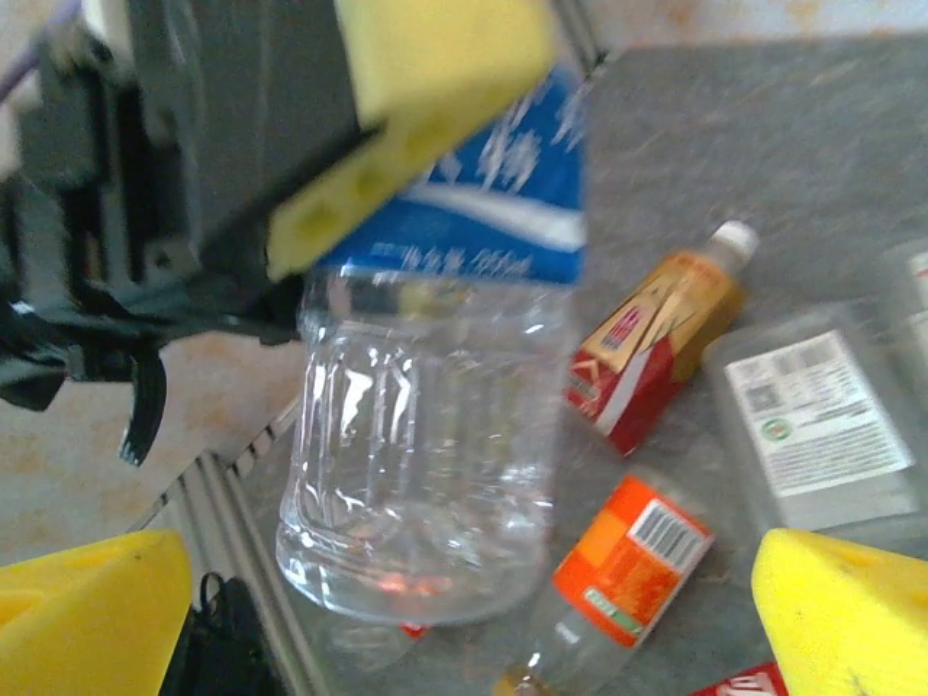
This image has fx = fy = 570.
**fingers to the printed white label @ (822,434) how far
[A] 8.5 cm
[B] 4.8 cm
[C] 15.0 cm
[D] 26.6 cm**
D

